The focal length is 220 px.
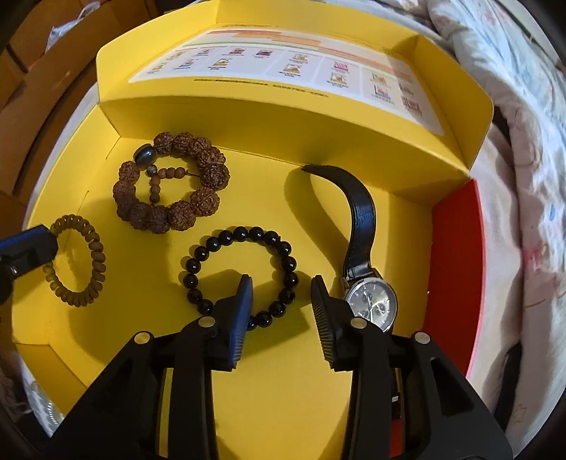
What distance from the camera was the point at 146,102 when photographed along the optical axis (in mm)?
132

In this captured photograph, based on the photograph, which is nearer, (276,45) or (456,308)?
(456,308)

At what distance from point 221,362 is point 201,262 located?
3.21 inches

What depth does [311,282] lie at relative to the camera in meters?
0.130

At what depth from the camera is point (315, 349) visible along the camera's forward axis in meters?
0.117

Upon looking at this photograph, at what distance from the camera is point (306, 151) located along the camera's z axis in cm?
14.7

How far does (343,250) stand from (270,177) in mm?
72

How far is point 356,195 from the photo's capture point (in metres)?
0.114

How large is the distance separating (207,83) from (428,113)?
172 millimetres

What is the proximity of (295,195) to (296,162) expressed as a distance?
2.8 centimetres

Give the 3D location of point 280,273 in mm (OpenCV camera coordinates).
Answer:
(1, 28, 132)

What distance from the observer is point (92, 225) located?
144 mm

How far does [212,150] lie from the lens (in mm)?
142

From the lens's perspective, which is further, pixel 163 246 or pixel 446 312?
pixel 163 246

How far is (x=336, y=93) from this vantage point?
0.409ft

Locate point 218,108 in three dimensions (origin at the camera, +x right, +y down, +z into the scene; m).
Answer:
(-0.041, -0.080, 0.129)

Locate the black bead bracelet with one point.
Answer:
[241,274]

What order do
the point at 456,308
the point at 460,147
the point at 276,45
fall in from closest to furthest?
the point at 456,308 → the point at 460,147 → the point at 276,45
